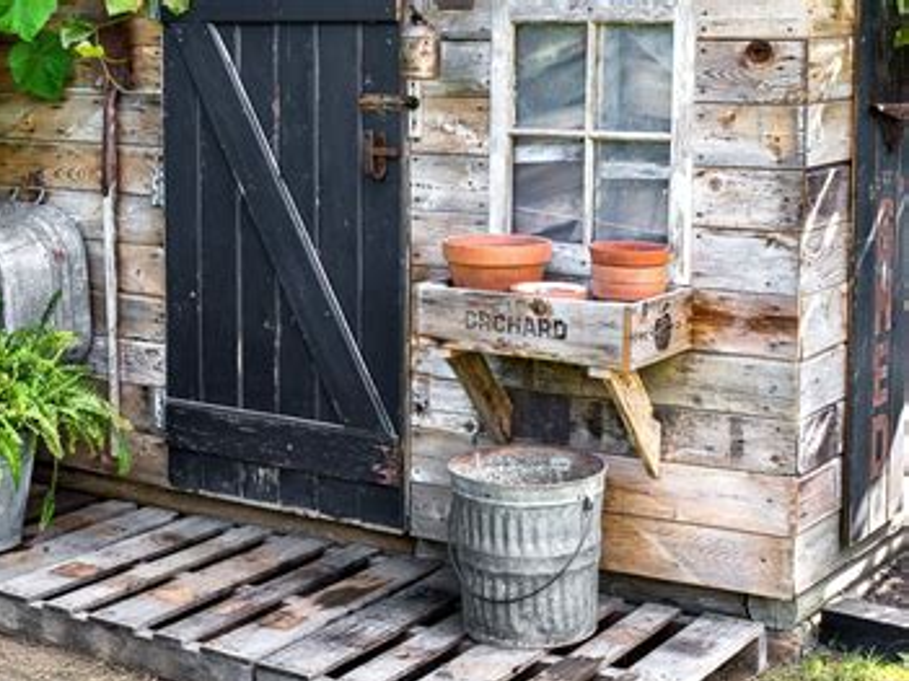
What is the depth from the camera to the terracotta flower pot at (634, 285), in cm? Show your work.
Edges: (589, 282), (668, 284)
True size across the view ≈ 20.7 cm
Apparent size = √((668 - 589)² + (284 - 282)²) = 79 px
Focal length ≈ 1890 px
Depth = focal length · true size / apparent size = 1890 · 20.7 / 79 = 495.2 cm
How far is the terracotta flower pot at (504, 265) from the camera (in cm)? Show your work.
Edges: (444, 258), (552, 258)
True size across the view ≈ 29.5 cm
Apparent size = 552 - 444 = 108 px
Depth = focal length · true size / apparent size = 1890 · 29.5 / 108 = 516.2 cm
